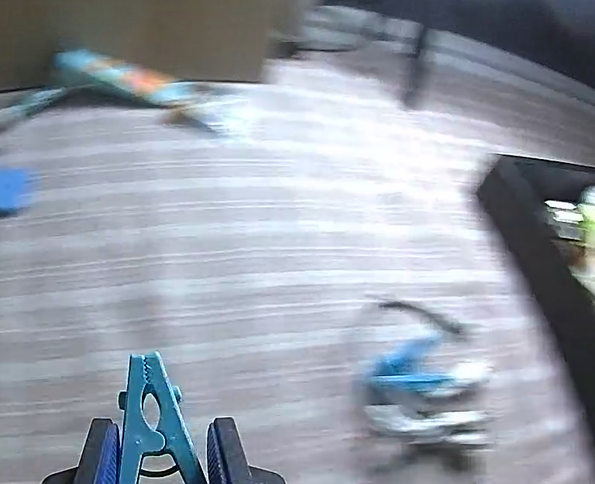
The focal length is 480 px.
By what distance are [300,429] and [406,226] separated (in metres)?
0.17

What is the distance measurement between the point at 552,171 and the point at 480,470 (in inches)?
11.71

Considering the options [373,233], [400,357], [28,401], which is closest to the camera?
[28,401]

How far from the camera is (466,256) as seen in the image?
0.34m

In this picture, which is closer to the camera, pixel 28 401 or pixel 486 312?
pixel 28 401

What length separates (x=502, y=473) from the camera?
0.24 metres

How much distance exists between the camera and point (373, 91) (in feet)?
1.48

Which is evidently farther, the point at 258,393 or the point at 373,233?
the point at 373,233

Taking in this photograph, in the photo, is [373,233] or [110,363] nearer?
[110,363]

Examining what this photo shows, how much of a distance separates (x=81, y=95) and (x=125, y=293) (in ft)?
0.59

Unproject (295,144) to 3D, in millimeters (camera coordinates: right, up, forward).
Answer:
(0, 72, 351)

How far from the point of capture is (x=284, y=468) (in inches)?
7.86

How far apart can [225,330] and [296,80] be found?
0.27 metres

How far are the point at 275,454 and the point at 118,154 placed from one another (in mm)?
208

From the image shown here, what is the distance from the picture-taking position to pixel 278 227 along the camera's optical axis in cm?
29.1

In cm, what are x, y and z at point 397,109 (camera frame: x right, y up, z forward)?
(10.0, 12.6, 44.1)

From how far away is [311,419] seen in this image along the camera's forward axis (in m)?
0.22

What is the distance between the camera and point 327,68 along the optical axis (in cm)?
45.1

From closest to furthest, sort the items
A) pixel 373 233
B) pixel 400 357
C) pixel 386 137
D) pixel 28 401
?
pixel 28 401, pixel 400 357, pixel 373 233, pixel 386 137

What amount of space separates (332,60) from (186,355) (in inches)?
14.14

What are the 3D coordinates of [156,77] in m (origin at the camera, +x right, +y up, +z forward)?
(-0.102, 0.129, 0.341)

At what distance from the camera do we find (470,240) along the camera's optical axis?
0.35 m

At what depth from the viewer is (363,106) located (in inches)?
16.64
